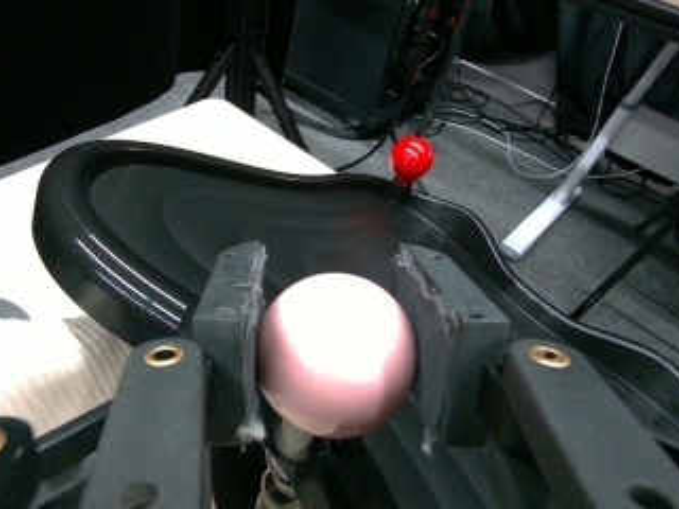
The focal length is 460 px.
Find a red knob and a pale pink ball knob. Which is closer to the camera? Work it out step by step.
Red knob: at (412, 158), depth ≈ 32.4 cm
Pale pink ball knob: at (336, 355), depth ≈ 7.9 cm
Comparison: 7.9 < 32.4
Closer: pale pink ball knob
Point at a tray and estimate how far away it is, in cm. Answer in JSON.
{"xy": [160, 217], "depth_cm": 17.6}
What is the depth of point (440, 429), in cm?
7.7
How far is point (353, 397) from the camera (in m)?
0.077
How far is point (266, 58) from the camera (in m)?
1.469
